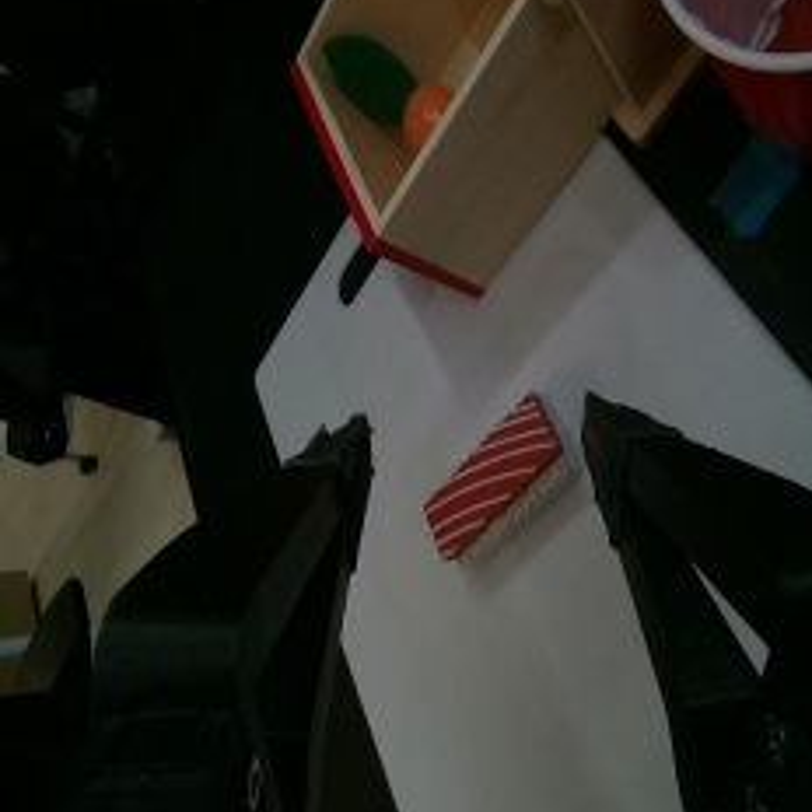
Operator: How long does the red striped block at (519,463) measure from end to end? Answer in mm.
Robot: Estimated 74 mm.
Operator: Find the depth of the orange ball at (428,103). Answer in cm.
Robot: About 29.6 cm from the camera.
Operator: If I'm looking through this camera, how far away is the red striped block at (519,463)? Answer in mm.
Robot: About 254 mm.
